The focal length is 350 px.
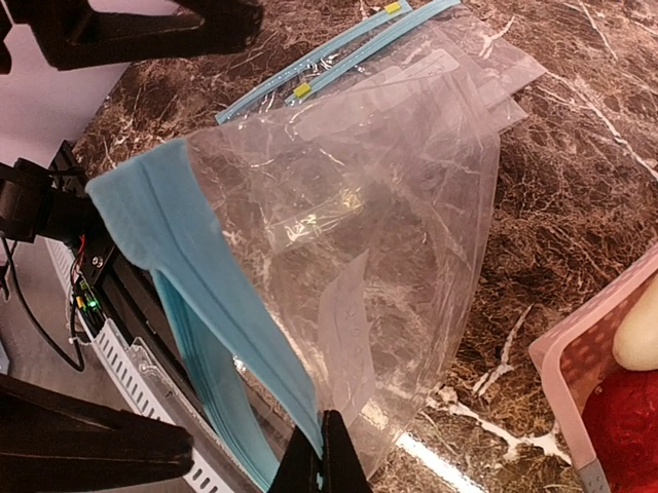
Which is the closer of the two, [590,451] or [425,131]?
[590,451]

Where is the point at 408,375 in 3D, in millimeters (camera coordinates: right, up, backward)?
(60, -87, -223)

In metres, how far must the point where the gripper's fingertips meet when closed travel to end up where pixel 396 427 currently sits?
0.155

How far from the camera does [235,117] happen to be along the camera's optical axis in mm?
321

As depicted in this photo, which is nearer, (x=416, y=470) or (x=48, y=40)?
(x=48, y=40)

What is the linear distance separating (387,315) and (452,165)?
120mm

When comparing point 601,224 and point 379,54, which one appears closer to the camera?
point 601,224

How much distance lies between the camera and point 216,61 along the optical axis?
0.371 m

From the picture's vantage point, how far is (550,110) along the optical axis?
0.740ft

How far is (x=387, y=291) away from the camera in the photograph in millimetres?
242

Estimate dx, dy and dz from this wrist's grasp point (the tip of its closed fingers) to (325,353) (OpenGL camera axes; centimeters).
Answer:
(0.4, -2.4, -15.1)

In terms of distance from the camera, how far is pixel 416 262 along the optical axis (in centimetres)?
24.0

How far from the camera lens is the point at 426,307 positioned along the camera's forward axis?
0.759ft

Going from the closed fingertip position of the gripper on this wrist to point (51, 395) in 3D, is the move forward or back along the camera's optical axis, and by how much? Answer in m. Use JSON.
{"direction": "back", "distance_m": 0.034}

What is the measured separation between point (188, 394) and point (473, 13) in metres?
0.446

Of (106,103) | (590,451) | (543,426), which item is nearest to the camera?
(590,451)

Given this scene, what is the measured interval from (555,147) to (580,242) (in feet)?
0.247

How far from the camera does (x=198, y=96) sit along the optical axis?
0.365 m

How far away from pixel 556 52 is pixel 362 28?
18.6 centimetres

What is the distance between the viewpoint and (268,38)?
348mm

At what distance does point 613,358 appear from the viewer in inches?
5.74

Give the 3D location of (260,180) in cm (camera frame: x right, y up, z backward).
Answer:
(-5.0, 5.7, -29.5)

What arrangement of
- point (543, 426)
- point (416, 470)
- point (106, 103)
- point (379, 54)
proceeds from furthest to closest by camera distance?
point (106, 103)
point (379, 54)
point (416, 470)
point (543, 426)

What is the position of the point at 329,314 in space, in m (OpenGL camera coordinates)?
(0.007, -0.048, -0.250)

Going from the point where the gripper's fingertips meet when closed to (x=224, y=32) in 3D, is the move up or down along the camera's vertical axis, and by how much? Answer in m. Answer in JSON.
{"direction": "up", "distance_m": 0.106}

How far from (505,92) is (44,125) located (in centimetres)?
64.4

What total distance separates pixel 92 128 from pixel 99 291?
10.75 inches
